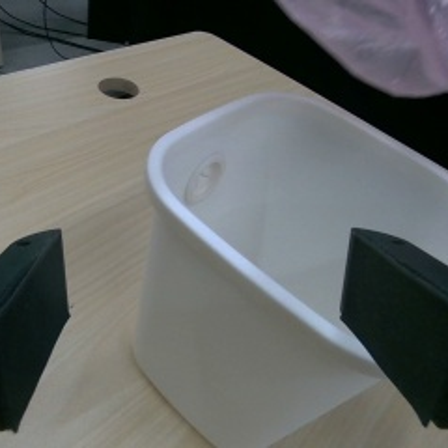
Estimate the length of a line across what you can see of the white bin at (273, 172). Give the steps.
Actual span ≈ 18.6 cm
Edge pixels: (140, 365), (404, 148)
Apparent span = √((404 − 140)² + (365 − 148)²) = 342 px
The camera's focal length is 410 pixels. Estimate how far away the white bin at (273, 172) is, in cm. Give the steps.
Depth = focal length × actual span ÷ apparent span = 410 × 18.6 ÷ 342 = 22.3 cm
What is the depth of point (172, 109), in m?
0.480
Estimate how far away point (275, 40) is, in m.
1.016
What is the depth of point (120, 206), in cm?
35.4
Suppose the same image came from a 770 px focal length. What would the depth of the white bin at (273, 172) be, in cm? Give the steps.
Depth = focal length × actual span ÷ apparent span = 770 × 18.6 ÷ 342 = 41.9 cm
